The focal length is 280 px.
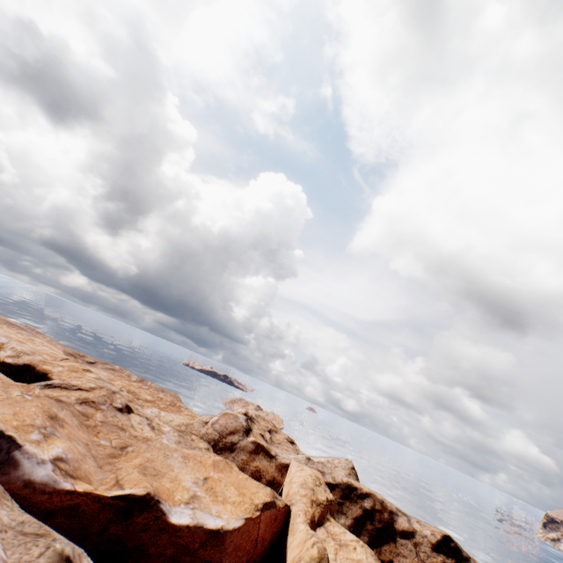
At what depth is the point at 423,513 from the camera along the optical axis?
262ft

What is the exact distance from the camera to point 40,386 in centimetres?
2497

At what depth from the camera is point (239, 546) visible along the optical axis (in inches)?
801

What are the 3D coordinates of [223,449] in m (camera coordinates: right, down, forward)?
(-8.22, 24.03, 40.16)

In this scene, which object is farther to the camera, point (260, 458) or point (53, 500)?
point (260, 458)

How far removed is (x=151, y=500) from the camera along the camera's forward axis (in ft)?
56.5

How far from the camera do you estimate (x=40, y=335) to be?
4381 cm

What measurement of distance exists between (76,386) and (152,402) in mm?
22992

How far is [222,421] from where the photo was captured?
43.4m

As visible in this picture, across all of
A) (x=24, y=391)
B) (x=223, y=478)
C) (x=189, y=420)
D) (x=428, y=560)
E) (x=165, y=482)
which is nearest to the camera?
(x=24, y=391)

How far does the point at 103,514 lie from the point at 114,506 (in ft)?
2.22

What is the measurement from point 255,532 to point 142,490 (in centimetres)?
1060

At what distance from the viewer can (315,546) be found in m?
22.7

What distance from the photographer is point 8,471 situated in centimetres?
1400

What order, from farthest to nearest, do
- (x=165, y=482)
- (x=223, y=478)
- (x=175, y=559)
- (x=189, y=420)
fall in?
1. (x=189, y=420)
2. (x=223, y=478)
3. (x=165, y=482)
4. (x=175, y=559)

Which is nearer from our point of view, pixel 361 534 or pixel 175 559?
pixel 175 559

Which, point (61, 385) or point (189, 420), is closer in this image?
point (61, 385)

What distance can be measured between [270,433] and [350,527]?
25.0 metres

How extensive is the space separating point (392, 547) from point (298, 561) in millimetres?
19803

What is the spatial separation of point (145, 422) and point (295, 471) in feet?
59.7

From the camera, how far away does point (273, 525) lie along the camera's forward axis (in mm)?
24203

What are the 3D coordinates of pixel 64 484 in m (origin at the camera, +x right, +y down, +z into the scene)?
(-11.34, 10.61, 14.73)

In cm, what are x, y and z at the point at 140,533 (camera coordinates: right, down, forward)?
(-846, 1509, 1686)
